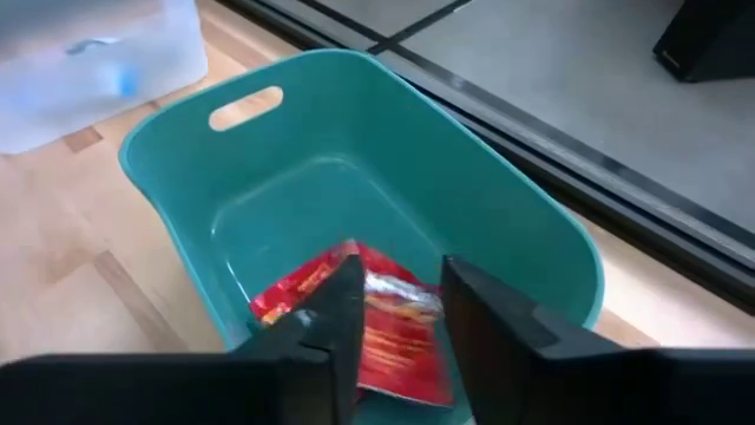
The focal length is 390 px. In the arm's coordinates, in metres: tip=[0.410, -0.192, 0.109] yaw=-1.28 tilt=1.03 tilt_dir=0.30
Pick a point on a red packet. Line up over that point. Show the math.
Red packet: at (401, 338)
Spot straight below the gripper: (402, 367)
Offset right in the image ≈ 0.001 m
Offset up in the image ≈ 0.012 m
Image right, in the arm's axes = (cos(yaw), sin(yaw)) = (cos(-1.28), sin(-1.28)) = (0.287, -0.958)
Image up, in the arm's axes = (-sin(yaw), cos(yaw)) = (0.958, 0.287)
Move = offset right × image right + offset up × image up = 0.001 × (0.287, -0.958) + 0.012 × (0.958, 0.287) = (0.012, 0.002) m
Goal = tip + move = (0.410, -0.192) + (0.012, 0.002) = (0.422, -0.190) m
Length of the move = √(0.012² + 0.002²) = 0.012 m
Lined up before the move (within 0.02 m)? 0.012 < 0.02, so yes
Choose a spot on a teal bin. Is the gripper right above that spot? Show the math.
Teal bin: at (496, 224)
Spot straight below the gripper: (402, 367)
Offset right in the image ≈ 0.051 m
Offset up in the image ≈ 0.064 m
Image right, in the arm's axes = (cos(yaw), sin(yaw)) = (cos(-1.28), sin(-1.28)) = (0.287, -0.958)
Image up, in the arm's axes = (-sin(yaw), cos(yaw)) = (0.958, 0.287)
Move = offset right × image right + offset up × image up = 0.051 × (0.287, -0.958) + 0.064 × (0.958, 0.287) = (0.076, -0.030) m
Goal = tip + move = (0.410, -0.192) + (0.076, -0.030) = (0.486, -0.222) m
Length of the move = √(0.076² + (-0.030)²) = 0.082 m
Lined up (within 0.02 m)? 0.082 ≥ 0.02, so no
